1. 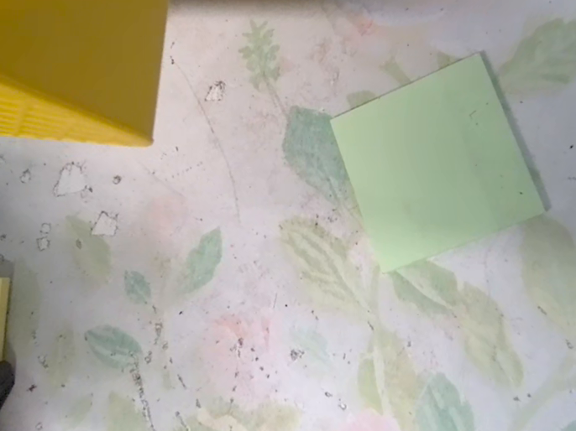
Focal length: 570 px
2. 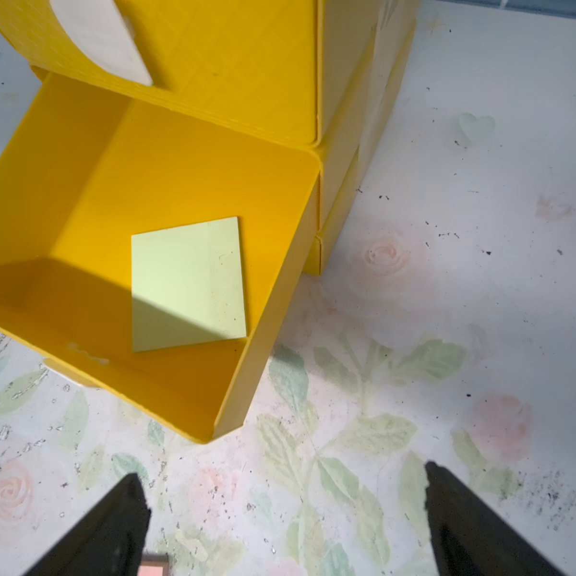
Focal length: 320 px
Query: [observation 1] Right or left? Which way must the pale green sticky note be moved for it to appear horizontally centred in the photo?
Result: left
